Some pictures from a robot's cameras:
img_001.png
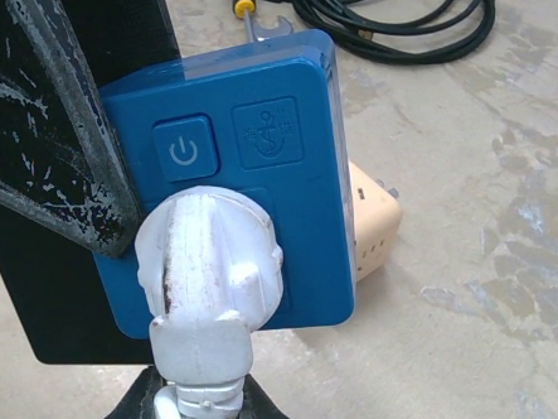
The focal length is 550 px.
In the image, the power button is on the left.
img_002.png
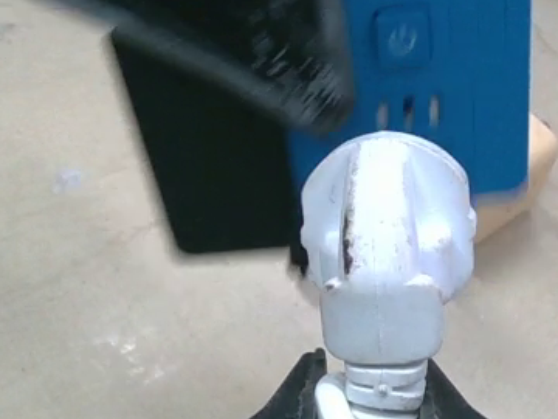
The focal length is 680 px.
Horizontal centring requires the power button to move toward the left.
